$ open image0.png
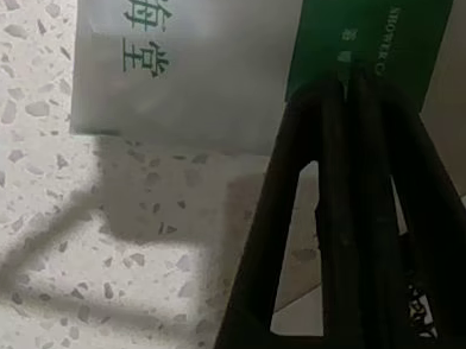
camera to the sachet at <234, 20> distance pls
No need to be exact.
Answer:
6 inches
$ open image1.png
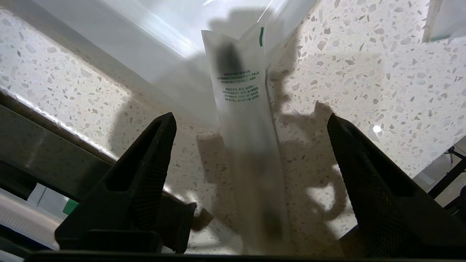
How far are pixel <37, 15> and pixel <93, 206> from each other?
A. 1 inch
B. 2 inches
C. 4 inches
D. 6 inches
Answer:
D. 6 inches
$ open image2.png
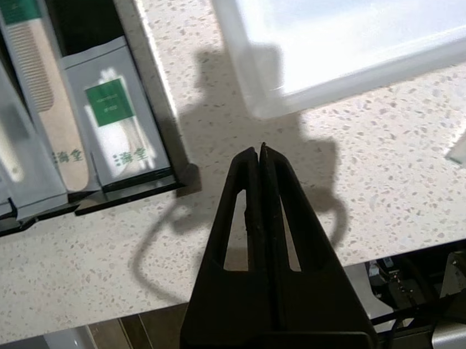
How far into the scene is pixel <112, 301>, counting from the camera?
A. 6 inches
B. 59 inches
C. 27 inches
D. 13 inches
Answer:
D. 13 inches
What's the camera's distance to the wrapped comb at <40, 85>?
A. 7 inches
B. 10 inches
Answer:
B. 10 inches
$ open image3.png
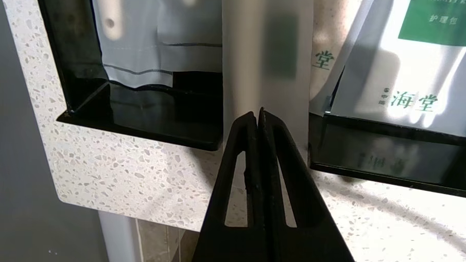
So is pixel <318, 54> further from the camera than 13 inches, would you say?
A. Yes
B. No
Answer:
B. No
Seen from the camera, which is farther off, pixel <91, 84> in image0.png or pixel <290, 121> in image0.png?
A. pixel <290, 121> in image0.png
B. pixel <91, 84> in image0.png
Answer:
B. pixel <91, 84> in image0.png
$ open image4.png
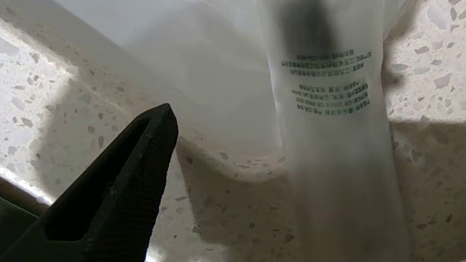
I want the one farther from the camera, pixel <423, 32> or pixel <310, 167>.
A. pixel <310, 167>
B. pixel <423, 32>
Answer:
A. pixel <310, 167>
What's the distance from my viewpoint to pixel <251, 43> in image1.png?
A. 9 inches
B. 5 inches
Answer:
B. 5 inches
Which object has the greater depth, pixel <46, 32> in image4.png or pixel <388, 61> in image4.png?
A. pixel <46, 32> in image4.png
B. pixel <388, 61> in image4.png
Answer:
A. pixel <46, 32> in image4.png
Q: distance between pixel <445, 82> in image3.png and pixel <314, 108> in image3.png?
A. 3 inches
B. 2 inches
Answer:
B. 2 inches
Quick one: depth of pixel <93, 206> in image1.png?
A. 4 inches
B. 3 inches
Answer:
B. 3 inches
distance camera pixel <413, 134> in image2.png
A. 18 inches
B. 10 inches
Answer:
B. 10 inches
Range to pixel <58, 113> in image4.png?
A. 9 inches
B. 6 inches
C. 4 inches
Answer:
B. 6 inches
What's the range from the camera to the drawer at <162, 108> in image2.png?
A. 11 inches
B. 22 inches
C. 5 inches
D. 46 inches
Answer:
A. 11 inches
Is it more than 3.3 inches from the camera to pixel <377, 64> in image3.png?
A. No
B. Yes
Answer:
B. Yes
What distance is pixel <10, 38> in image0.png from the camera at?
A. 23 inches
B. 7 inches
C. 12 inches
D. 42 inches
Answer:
B. 7 inches
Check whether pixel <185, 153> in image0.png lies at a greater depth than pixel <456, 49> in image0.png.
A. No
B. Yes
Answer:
B. Yes
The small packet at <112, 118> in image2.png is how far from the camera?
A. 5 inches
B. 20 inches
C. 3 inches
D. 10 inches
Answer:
D. 10 inches
